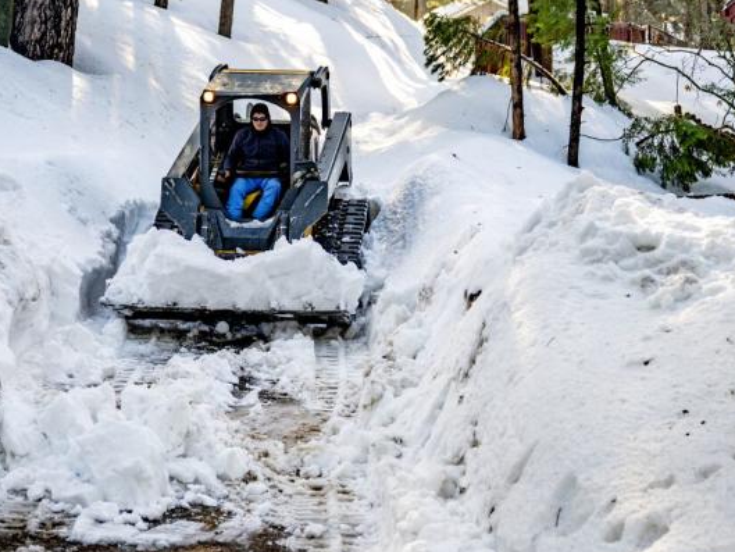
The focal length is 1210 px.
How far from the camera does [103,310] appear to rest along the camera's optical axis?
11.4 metres

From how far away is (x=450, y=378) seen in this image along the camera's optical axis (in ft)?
24.3

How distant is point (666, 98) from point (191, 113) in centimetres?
1827

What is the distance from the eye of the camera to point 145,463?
6.72 meters

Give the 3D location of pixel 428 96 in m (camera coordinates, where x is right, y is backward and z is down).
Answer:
(1.40, -27.90, -4.13)

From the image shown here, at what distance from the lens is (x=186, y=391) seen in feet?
27.1

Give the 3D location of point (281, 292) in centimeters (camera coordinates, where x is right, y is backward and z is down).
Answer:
(-76, -1073, 15)

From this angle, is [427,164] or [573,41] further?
[573,41]

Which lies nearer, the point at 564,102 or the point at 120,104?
the point at 120,104

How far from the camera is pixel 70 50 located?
58.9ft

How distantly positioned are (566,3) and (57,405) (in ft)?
43.1

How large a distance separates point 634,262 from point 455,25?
1525 cm

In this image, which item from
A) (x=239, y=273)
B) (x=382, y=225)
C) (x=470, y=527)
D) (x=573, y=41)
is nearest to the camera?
(x=470, y=527)

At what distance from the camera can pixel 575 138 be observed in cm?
1940

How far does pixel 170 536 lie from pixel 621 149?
16.6 meters

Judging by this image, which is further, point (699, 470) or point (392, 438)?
point (392, 438)

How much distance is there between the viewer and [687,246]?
6.97m

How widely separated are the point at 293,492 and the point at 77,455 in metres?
1.26

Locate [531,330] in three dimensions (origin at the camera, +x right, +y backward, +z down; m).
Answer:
(0.89, -6.67, 0.30)

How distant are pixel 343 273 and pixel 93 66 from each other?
383 inches

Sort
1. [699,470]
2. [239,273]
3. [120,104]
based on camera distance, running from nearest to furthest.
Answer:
[699,470]
[239,273]
[120,104]

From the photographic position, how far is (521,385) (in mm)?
6143

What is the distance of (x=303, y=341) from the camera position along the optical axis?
409 inches
